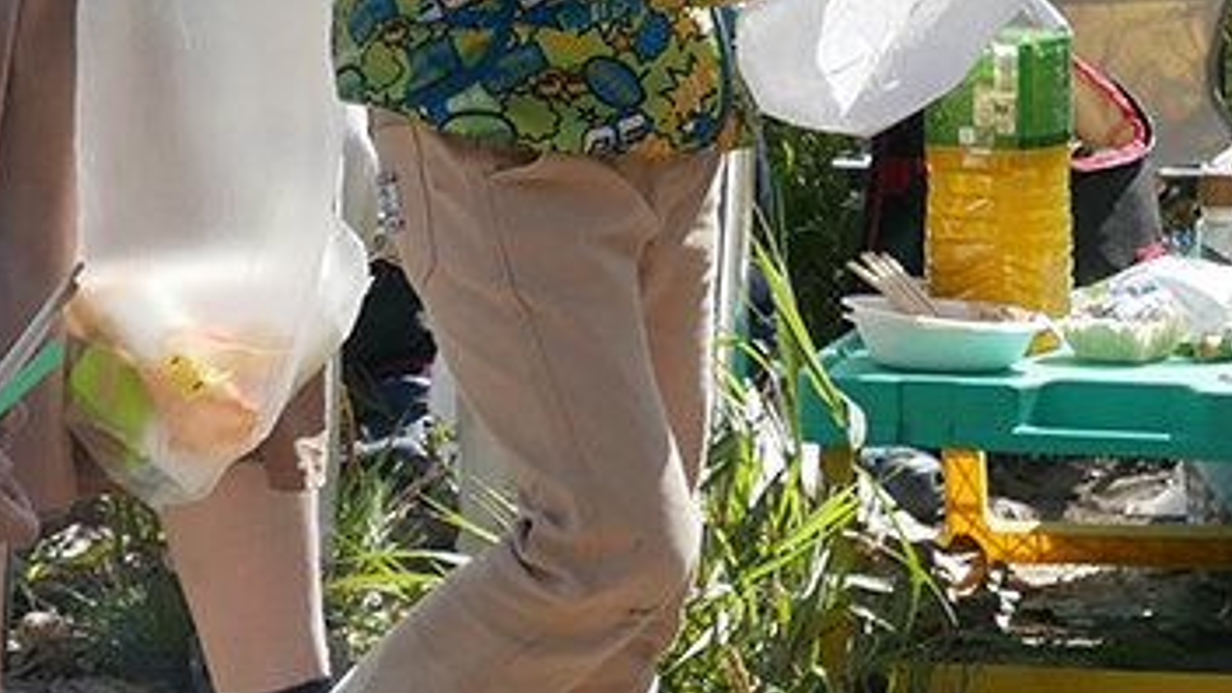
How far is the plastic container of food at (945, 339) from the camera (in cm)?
500.8
